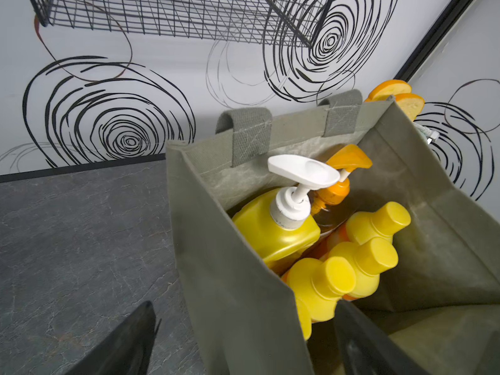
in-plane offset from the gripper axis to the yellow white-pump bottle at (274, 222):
right by 1.2 in; down by 1.3 in
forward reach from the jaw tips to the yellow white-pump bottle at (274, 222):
4.3 in
